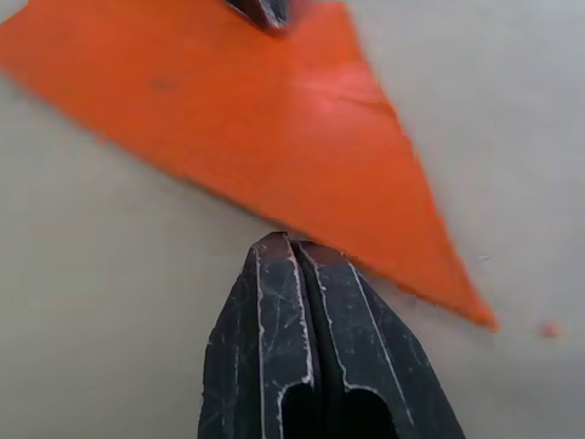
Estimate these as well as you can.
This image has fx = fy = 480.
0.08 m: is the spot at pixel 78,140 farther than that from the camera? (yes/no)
Yes.
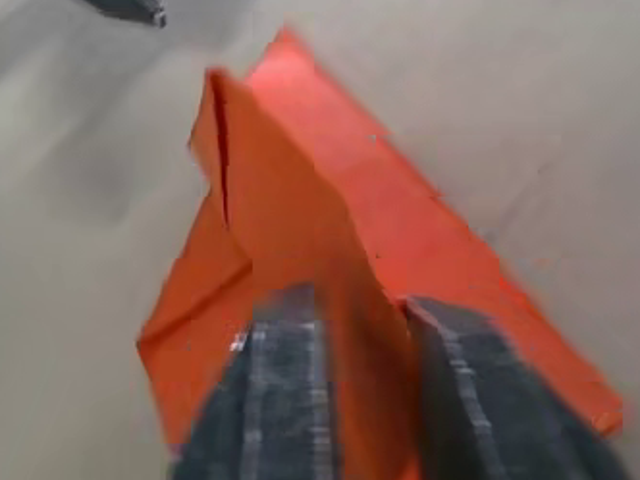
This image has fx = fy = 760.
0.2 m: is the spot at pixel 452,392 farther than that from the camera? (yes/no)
No.
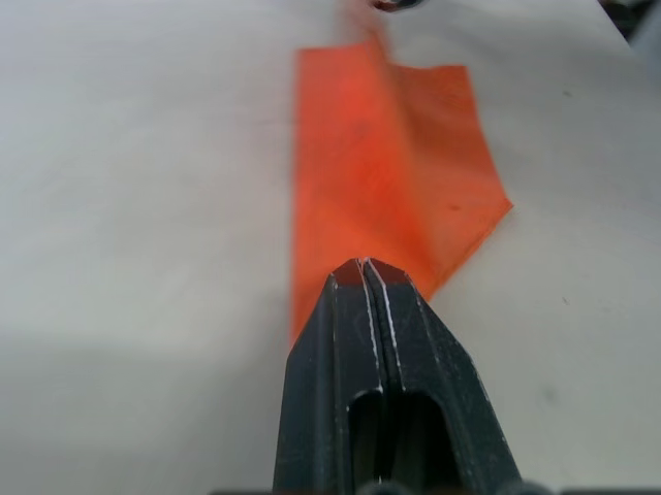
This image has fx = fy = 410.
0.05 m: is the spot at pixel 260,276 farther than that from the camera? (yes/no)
Yes.
